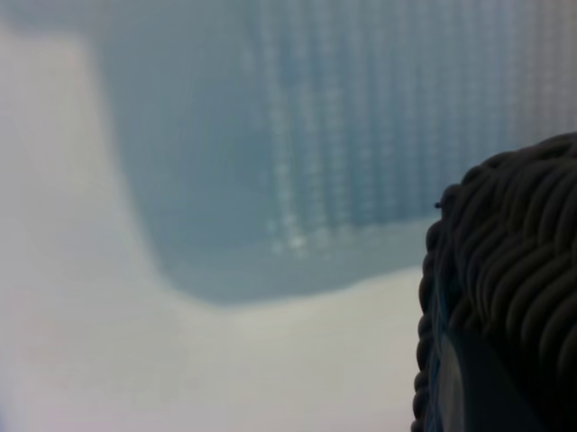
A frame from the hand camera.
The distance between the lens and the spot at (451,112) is 172 millimeters.
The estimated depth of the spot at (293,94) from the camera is 153 millimeters.
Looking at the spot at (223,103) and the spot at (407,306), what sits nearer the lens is the spot at (223,103).
